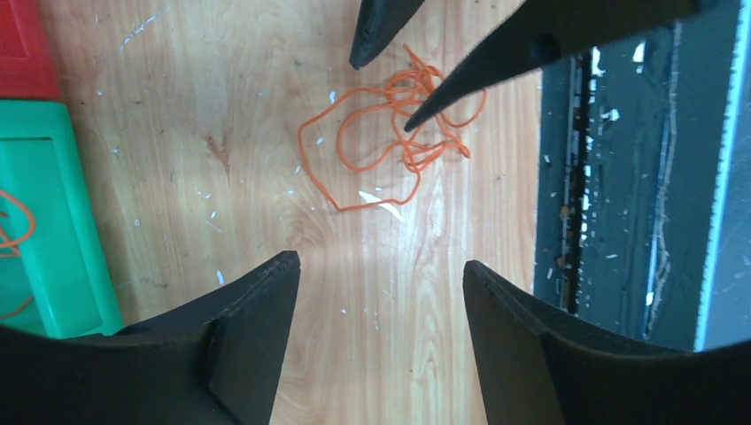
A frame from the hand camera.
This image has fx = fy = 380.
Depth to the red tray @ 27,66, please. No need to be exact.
156 mm
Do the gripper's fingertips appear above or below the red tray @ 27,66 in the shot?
Below
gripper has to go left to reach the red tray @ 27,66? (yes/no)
Yes
